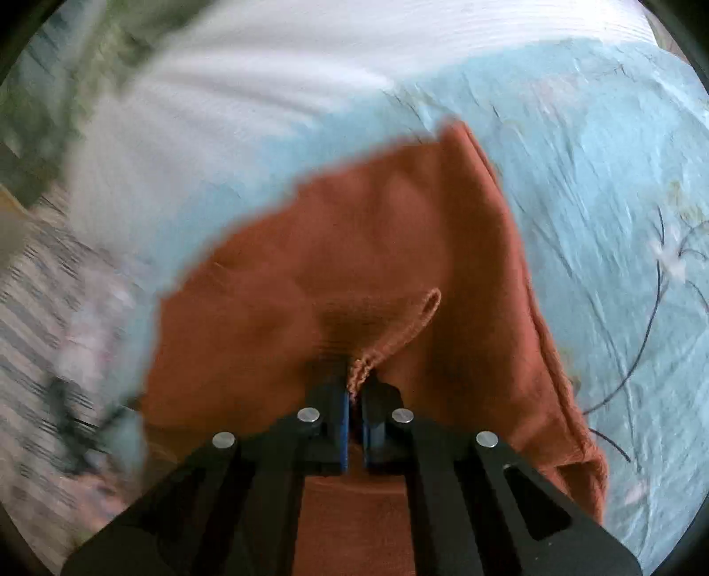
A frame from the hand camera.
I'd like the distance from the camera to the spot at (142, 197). 0.428 m.
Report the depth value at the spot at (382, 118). 0.265 m.
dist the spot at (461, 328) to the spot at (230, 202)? 0.400 m.
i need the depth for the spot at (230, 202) 0.390 m.
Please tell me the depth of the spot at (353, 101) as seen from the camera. 0.317 m.
